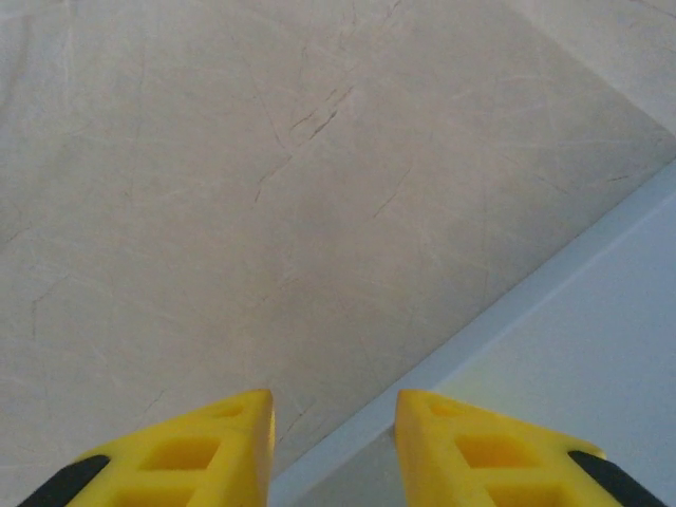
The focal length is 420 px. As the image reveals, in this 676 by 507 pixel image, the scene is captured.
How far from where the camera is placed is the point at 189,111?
0.351 feet

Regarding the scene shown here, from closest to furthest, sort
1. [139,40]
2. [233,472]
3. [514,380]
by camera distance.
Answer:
1. [233,472]
2. [139,40]
3. [514,380]

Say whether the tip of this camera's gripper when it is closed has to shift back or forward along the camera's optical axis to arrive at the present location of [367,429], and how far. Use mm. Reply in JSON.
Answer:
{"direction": "forward", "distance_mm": 24}

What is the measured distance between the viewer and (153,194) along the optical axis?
10.9cm

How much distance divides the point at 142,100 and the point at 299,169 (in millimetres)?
44

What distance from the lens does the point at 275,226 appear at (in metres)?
0.113

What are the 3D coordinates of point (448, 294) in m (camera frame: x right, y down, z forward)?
(0.034, 0.011, 0.120)

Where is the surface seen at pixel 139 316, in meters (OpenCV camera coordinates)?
(-0.053, 0.017, 0.114)

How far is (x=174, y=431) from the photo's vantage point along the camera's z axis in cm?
7.1

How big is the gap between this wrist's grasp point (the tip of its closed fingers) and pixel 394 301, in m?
0.038

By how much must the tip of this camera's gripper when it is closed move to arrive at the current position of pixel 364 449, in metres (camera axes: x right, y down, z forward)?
(0.008, 0.019, 0.023)

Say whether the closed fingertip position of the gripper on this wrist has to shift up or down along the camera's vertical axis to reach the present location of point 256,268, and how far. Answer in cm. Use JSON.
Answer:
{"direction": "up", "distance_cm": 3.1}

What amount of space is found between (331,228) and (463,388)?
2.40 inches

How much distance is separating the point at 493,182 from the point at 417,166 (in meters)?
0.022

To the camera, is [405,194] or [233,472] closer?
[233,472]

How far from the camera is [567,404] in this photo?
0.127 m

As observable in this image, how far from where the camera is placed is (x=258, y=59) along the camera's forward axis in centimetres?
10.6

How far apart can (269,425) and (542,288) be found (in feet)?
0.280

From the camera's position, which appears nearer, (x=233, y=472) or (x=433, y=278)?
(x=233, y=472)

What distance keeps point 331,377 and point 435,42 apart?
0.317 ft

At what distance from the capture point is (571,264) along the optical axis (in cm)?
11.9

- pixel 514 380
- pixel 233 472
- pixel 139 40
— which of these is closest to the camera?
pixel 233 472

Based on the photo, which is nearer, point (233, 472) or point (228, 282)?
point (233, 472)

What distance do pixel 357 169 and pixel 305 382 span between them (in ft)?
0.205

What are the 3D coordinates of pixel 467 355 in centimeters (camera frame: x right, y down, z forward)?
(3.9, 2.9, 12.0)

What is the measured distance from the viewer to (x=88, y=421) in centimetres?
11.7

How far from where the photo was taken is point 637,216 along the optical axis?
117 millimetres
